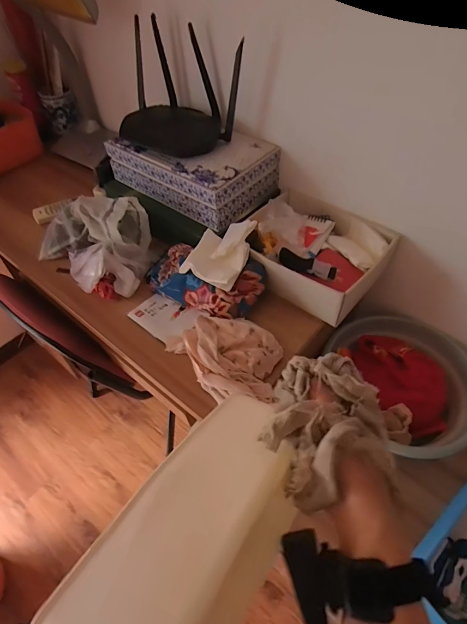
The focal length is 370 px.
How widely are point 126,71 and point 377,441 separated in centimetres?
118.7

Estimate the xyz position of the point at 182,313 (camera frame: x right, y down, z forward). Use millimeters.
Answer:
(-100, 3, 715)

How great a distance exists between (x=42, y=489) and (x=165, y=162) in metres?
1.167

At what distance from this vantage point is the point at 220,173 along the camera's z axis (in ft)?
2.330

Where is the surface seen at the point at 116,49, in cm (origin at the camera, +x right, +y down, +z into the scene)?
(-32.9, -73.5, 102.9)

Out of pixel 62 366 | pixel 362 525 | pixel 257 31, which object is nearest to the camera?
pixel 362 525

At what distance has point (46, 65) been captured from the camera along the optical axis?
3.405 feet

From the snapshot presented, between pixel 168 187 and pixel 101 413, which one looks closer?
pixel 168 187

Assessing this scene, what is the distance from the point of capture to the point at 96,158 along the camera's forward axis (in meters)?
1.055

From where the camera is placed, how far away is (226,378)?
22.67 inches

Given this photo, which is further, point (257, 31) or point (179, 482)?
point (257, 31)

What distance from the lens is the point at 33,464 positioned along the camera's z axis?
4.278ft

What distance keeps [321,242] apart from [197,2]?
1.661ft

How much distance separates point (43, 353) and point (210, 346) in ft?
3.971

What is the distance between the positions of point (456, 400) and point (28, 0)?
1.273m

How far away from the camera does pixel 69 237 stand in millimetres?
783

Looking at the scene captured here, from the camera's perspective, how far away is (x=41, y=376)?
1485 mm

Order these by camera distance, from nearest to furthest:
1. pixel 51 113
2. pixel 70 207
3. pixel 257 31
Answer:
pixel 257 31
pixel 70 207
pixel 51 113

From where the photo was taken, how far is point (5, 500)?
117.7 centimetres

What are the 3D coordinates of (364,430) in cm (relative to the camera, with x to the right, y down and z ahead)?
(10.6, 9.6, 29.7)

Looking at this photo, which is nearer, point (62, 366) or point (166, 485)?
point (166, 485)

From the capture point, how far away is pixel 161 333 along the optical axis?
68.6cm

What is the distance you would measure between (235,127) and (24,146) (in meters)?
0.704
